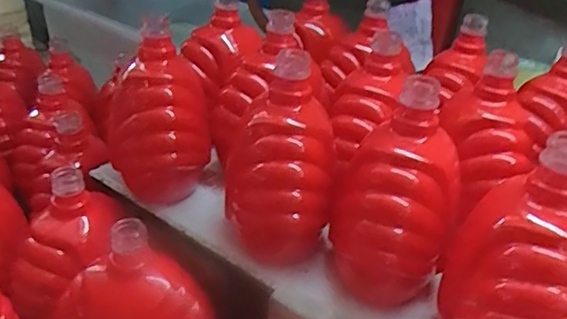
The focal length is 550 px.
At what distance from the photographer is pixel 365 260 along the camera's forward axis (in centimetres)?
40.7

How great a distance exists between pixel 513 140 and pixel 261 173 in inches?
8.28

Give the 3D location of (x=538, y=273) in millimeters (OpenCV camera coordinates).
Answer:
(147, 66, 320)

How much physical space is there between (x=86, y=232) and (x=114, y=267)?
9.7 centimetres

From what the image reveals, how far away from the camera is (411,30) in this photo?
32.72 inches

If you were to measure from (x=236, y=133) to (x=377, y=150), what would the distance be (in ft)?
0.424

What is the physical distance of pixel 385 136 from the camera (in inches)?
16.11

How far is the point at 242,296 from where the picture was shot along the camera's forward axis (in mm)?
485

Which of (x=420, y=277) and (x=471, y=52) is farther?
(x=471, y=52)

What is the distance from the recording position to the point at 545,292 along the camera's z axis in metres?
0.315

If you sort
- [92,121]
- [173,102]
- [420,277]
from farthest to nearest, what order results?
[92,121] → [173,102] → [420,277]

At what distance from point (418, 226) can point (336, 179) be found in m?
0.075

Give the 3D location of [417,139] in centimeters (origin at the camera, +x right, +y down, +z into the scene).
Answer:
(9.6, -1.4, 39.9)

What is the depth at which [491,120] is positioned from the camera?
1.503ft

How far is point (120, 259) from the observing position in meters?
0.437

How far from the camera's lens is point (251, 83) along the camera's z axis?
54.8 centimetres

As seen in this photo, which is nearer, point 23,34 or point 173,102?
point 173,102

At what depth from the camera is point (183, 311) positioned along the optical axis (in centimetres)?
45.6

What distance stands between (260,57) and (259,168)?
155 mm

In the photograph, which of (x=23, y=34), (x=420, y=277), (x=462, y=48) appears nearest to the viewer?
(x=420, y=277)

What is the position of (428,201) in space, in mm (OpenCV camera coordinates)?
(102, 30, 390)

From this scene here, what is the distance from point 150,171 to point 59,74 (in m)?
0.347

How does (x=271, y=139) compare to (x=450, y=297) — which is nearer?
(x=450, y=297)
